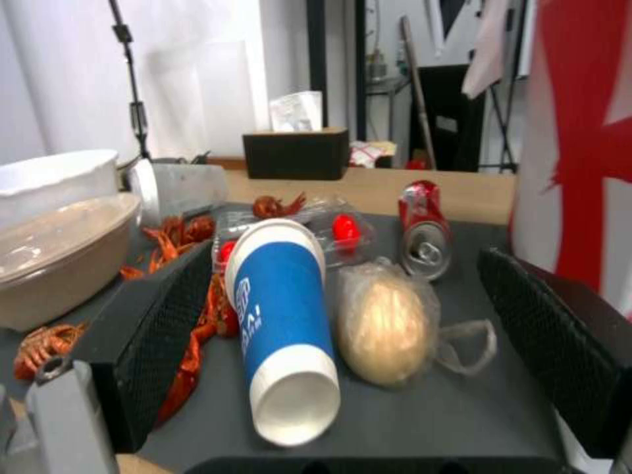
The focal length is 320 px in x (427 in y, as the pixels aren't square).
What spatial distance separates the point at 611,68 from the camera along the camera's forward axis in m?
0.16

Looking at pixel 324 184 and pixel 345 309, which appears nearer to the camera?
pixel 345 309

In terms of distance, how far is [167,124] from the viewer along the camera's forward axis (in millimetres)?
923

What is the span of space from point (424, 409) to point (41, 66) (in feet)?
4.43

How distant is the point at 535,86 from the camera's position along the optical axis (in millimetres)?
250

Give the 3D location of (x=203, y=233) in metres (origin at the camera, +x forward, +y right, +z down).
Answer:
(0.474, -0.168, -0.005)

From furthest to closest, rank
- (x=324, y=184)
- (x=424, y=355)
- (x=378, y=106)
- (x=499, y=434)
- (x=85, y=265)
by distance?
(x=378, y=106) → (x=324, y=184) → (x=85, y=265) → (x=424, y=355) → (x=499, y=434)

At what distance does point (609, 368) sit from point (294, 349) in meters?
0.16

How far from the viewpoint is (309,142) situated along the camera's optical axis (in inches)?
26.61

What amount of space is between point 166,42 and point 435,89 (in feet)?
6.38

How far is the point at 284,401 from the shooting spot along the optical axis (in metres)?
0.20

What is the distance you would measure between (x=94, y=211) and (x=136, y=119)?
407mm

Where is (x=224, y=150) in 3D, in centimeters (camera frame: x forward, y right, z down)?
(82.7, -23.8, -17.0)

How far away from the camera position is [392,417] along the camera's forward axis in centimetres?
23.1

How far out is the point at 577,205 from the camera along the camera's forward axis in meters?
0.19

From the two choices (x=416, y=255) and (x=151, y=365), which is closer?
(x=151, y=365)

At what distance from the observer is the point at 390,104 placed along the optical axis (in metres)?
1.66
